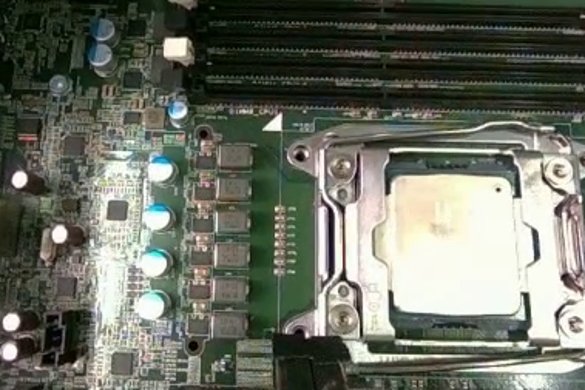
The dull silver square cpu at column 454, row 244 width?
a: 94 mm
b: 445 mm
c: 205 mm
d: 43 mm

d

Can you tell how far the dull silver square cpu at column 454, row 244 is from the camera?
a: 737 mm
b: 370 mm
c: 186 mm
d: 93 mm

c

